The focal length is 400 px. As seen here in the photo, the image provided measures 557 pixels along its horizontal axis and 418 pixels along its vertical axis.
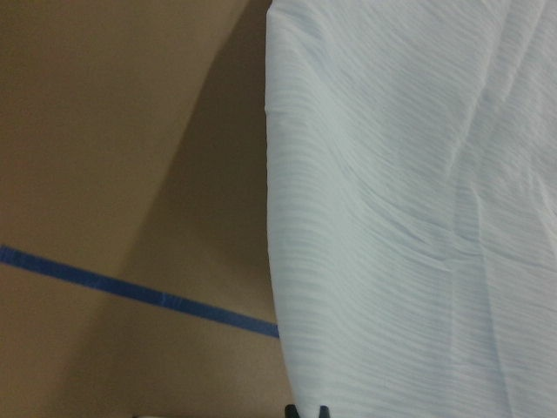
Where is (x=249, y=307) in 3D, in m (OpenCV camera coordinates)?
(-0.020, 0.065, 0.272)

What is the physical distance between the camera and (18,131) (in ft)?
0.719

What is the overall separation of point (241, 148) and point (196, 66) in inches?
2.20

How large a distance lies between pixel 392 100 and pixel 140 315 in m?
0.221

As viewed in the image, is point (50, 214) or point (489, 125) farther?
point (489, 125)

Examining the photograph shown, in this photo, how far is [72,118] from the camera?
0.227m

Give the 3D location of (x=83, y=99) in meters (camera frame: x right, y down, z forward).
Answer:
(-0.109, -0.063, 0.227)

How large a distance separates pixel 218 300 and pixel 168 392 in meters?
0.065

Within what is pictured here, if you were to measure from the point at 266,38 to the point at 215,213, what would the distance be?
0.369 ft

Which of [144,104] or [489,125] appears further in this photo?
[489,125]

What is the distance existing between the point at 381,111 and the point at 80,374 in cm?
25.7

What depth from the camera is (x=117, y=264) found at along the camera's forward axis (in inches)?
9.56

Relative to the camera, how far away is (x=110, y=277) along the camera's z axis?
0.792 feet

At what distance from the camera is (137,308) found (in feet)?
0.812

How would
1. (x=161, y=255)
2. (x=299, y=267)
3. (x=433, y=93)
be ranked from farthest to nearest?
(x=433, y=93) > (x=161, y=255) > (x=299, y=267)

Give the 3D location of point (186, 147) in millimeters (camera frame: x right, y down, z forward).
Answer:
(-57, -39, 249)

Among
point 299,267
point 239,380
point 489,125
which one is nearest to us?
point 299,267

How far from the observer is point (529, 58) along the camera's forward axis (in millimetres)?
322

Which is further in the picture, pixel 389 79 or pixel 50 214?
pixel 389 79

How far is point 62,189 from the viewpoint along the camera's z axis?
22.9cm

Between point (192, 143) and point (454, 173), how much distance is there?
201 mm

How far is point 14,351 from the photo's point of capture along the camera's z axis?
0.227 metres

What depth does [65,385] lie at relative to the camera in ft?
0.781
